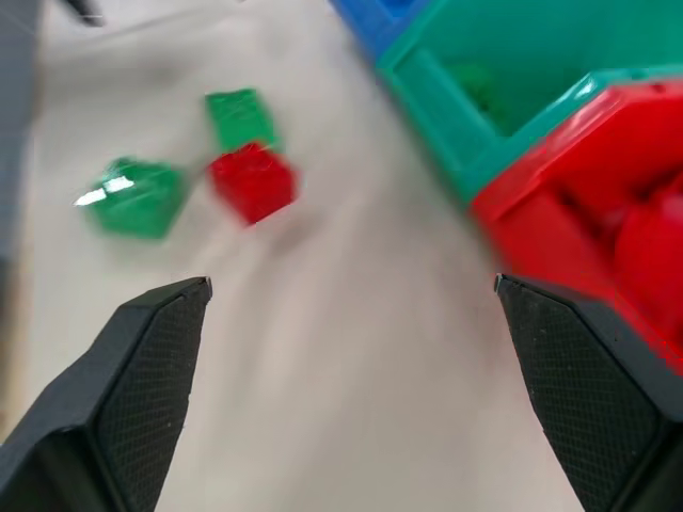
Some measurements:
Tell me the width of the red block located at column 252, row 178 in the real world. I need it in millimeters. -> Roughly 35 millimeters
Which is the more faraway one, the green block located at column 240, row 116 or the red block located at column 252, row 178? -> The green block
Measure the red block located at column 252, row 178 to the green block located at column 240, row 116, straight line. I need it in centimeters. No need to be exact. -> Roughly 6 centimeters
